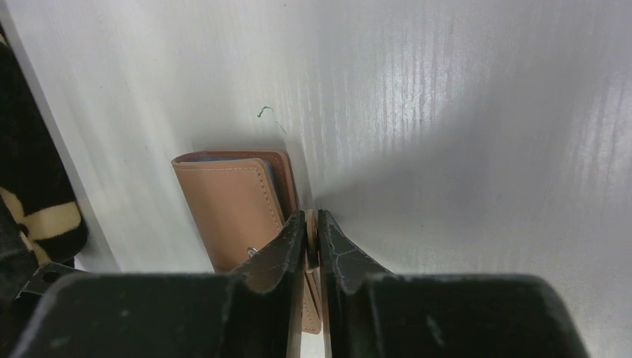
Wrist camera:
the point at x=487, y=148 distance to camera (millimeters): 101
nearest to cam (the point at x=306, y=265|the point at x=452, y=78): point at x=452, y=78
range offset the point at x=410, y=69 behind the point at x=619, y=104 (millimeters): 25
